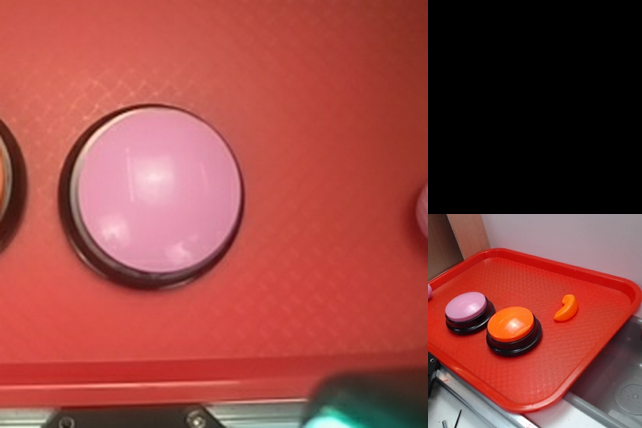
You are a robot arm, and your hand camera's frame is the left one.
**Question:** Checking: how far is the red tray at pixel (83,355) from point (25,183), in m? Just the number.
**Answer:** 0.089

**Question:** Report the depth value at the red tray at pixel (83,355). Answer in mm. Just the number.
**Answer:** 280

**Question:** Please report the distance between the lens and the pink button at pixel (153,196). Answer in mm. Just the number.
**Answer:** 263

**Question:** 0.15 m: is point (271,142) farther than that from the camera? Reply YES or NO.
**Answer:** YES

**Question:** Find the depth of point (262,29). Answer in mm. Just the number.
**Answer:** 319

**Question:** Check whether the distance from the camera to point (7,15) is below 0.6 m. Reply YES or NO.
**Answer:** YES

